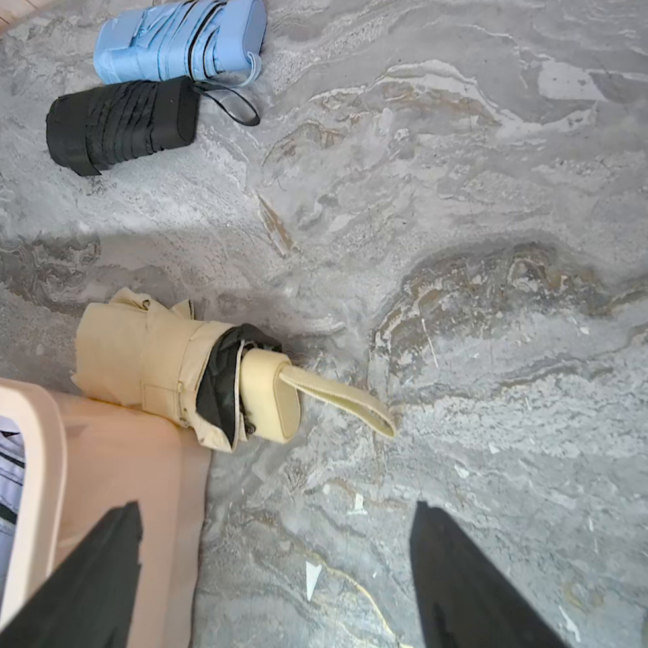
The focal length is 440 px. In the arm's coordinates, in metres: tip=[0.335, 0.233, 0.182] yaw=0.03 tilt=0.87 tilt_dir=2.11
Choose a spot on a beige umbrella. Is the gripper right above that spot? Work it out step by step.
Beige umbrella: at (176, 380)
Going straight down, the gripper lands at: (440, 460)
Gap right in the image ≈ -0.139 m
Gap up in the image ≈ 0.039 m
Image right, in the arm's axes = (cos(yaw), sin(yaw)) = (cos(0.03), sin(0.03)) = (1.000, 0.030)
Image up, in the arm's axes = (-sin(yaw), cos(yaw)) = (-0.030, 1.000)
Move = gap right × image right + gap up × image up = -0.139 × (1.000, 0.030) + 0.039 × (-0.030, 1.000) = (-0.140, 0.035) m
Goal = tip + move = (0.335, 0.233) + (-0.140, 0.035) = (0.195, 0.268) m
Length of the move = √((-0.140)² + 0.035²) = 0.144 m
Lined up (within 0.02 m)? 0.144 ≥ 0.02, so no
